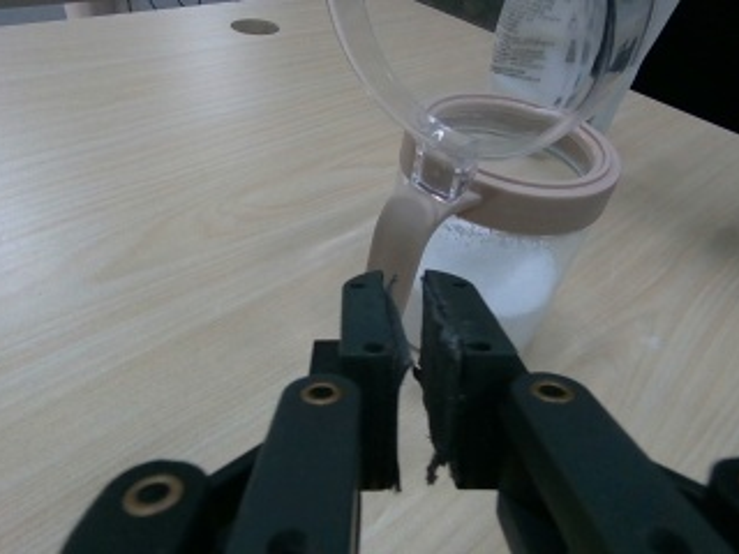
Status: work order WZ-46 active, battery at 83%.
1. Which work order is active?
WZ-46
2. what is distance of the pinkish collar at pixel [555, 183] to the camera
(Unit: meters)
Approx. 0.16 meters
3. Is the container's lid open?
Yes, it's open.
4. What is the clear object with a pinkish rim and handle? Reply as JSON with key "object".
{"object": "jar"}
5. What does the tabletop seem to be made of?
It seems to be made of light wood or wood-look laminate.
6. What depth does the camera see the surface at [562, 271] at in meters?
Approx. 0.20 meters
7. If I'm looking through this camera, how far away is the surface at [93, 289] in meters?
Approx. 0.23 meters
